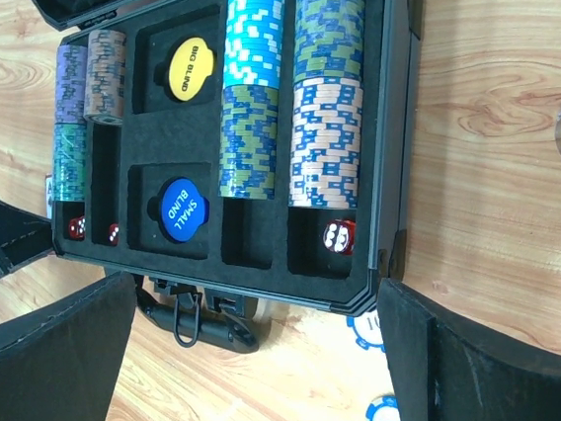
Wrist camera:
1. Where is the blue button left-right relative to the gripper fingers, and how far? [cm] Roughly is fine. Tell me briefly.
Something like 6 cm left.
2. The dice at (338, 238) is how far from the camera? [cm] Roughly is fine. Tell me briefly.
Close to 24 cm.
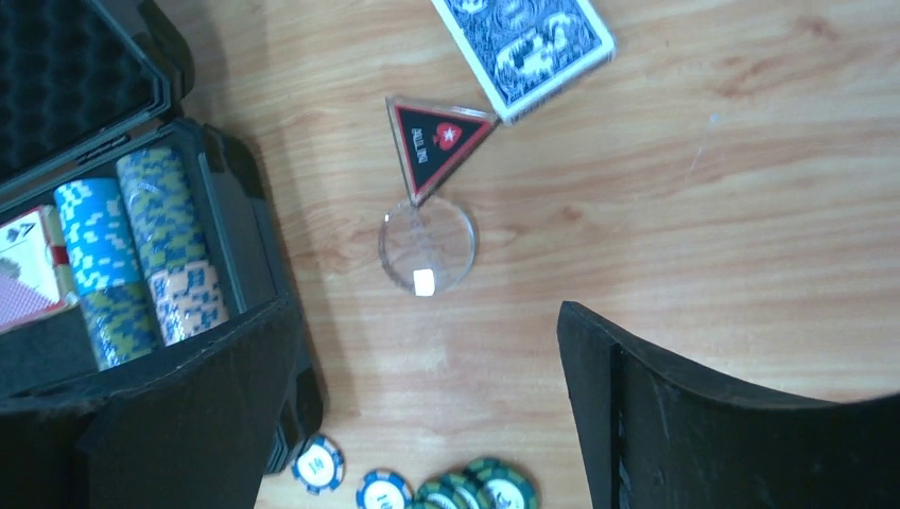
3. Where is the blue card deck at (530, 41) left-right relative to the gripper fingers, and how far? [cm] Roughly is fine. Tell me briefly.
Something like 5 cm right.
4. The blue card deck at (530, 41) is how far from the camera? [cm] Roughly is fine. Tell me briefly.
Close to 23 cm.
